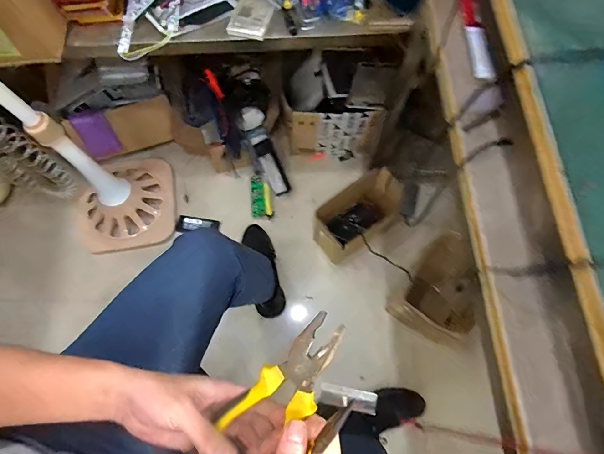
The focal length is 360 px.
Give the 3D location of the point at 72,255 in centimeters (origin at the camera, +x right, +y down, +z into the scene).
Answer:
(-67.7, 8.3, 102.5)

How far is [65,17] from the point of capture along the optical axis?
24.91 inches

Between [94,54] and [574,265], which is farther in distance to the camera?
[94,54]

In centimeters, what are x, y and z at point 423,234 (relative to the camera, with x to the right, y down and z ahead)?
(34.7, 2.3, 104.6)

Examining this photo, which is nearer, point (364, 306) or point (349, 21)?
point (349, 21)

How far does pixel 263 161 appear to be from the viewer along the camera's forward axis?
109.0cm

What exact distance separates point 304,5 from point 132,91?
614mm

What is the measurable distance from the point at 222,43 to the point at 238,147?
1.379ft

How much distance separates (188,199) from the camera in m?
1.10

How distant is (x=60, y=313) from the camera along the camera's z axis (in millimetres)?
995

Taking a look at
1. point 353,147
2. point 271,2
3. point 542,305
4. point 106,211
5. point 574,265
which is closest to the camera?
point 574,265

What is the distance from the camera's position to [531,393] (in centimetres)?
38.6

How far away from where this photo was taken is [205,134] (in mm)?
1076

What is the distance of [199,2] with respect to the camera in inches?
26.28

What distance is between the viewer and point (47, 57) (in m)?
0.63

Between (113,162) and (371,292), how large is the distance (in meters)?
0.88

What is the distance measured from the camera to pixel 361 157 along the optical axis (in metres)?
1.16

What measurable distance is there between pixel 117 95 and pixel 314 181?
0.62 metres

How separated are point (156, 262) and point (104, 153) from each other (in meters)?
0.76

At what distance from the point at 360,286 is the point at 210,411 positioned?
0.77 metres

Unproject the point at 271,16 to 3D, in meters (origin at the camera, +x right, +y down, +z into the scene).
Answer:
(-0.057, -0.380, 0.664)

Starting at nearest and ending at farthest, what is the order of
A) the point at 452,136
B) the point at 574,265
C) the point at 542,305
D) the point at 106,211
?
the point at 574,265 → the point at 542,305 → the point at 452,136 → the point at 106,211
